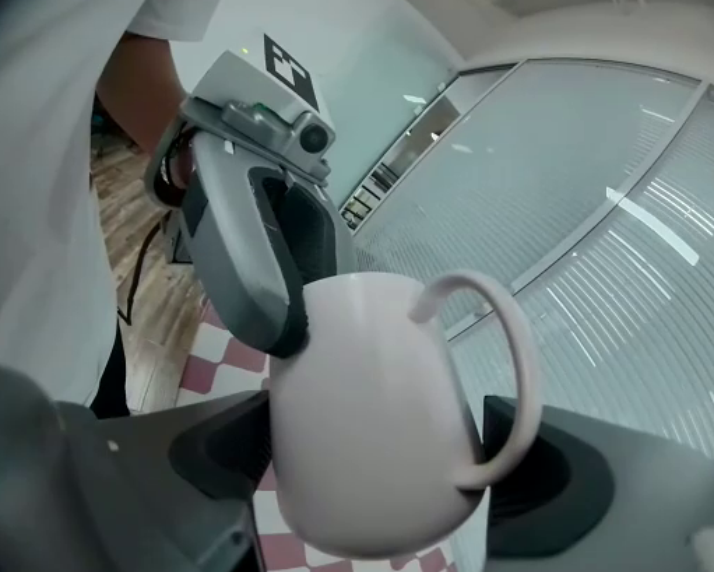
Query: Estimate the camera's range to point (350, 185). (in inches)
Result: 88.7
Query: Assess if point (447, 150) is at a larger distance from the camera than point (296, 139). Return a boolean.
Result: True
Query: From the camera's point of view, how much farther is point (190, 357) than point (261, 134) (inches)?
Result: 9.4
Query: Please estimate how far point (447, 150) lies from point (190, 357). (in inches)
Result: 55.9
Query: Now find how far point (296, 139) is from point (261, 134). (in inches)
Result: 0.9
Query: Has point (559, 347) got more than 10 inches of space between it and the camera? Return a boolean.
Result: True
Query: Point (407, 176) to point (350, 185), how far (inches)?
Result: 43.6
Query: How far does the camera sit from point (407, 176) (inches)?
Result: 51.3
